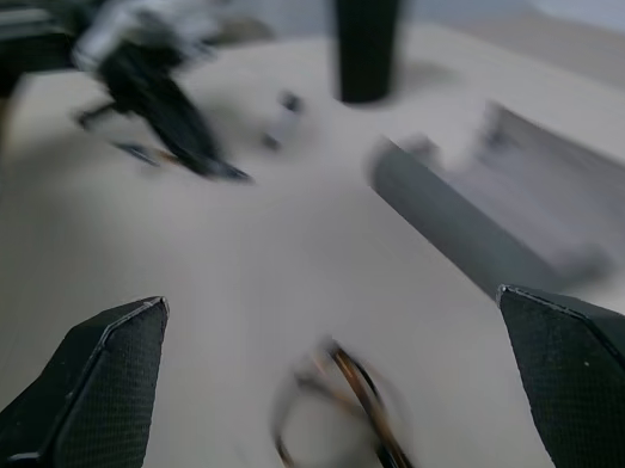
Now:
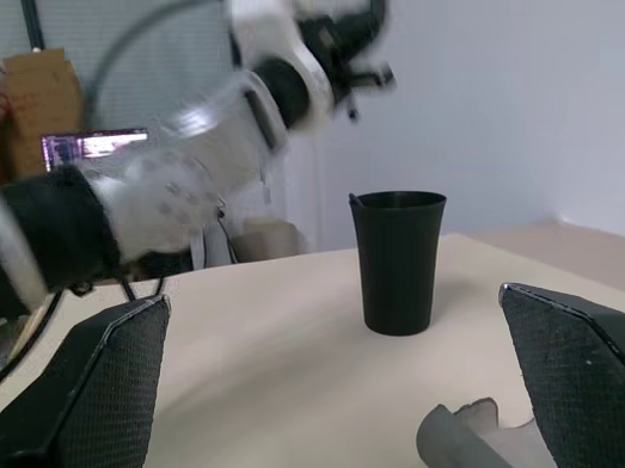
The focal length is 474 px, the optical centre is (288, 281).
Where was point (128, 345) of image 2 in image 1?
on the gripper
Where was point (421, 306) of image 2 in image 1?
[387, 78]
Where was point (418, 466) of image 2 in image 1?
[370, 194]
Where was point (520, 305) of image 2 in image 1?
on the gripper
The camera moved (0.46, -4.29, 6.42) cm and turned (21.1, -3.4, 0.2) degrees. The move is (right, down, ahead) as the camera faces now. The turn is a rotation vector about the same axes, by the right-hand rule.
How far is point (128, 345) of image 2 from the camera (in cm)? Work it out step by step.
In image 1: it moves with the camera, so can't triangulate
Depth by eye: about 7.9 cm
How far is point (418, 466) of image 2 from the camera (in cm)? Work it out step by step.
In image 1: (370, 194)
Lens distortion: small
With the camera's turn undone = (370, 194) rotated by (-21.1, 3.4, -0.2) degrees = (400, 370)
Parallax in y = 370 - 466 = -96 px
Pixels from centre = 370 - 281 = 89 px
Depth = (focal length * move down - pixels from centre * move ahead) / parallax = (474 * (-4.29) - 89 * 6.42) / (-96) = (-2033.46 - 571.38) / (-96) = -2604.84 / (-96) = 27.1 cm
